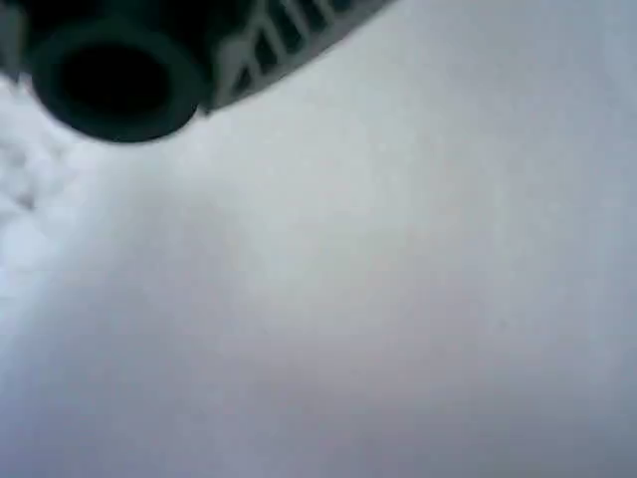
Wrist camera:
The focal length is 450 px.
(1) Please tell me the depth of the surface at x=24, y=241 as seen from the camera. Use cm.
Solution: Somewhere near 18.4 cm.
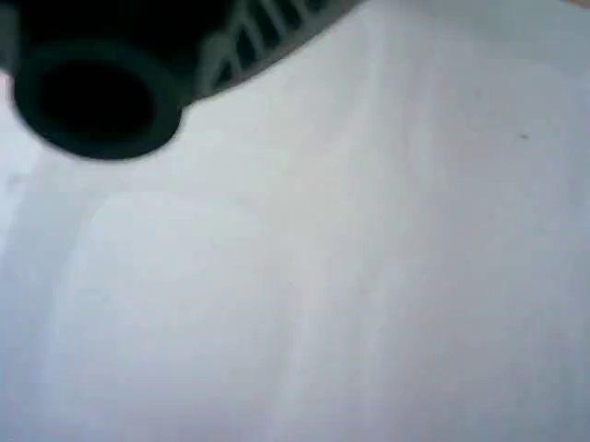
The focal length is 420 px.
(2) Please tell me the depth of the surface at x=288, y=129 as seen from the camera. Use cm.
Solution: Somewhere near 21.4 cm.
